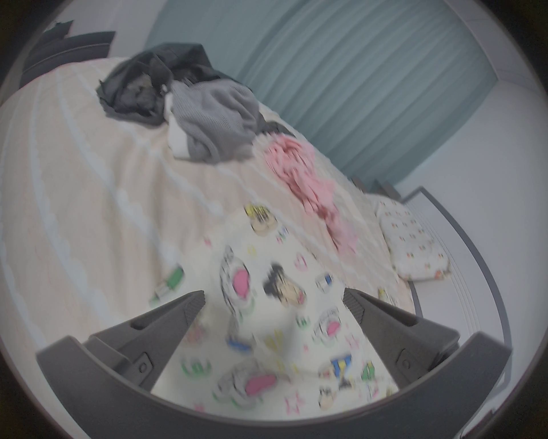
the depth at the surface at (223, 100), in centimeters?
The surface at (223, 100) sits about 21.0 centimeters away.
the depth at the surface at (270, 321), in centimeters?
The surface at (270, 321) sits about 13.2 centimeters away.
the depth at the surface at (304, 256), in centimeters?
The surface at (304, 256) sits about 21.0 centimeters away.
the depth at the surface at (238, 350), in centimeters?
The surface at (238, 350) sits about 9.6 centimeters away.
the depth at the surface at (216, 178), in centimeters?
The surface at (216, 178) sits about 20.4 centimeters away.
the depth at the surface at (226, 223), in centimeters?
The surface at (226, 223) sits about 16.3 centimeters away.
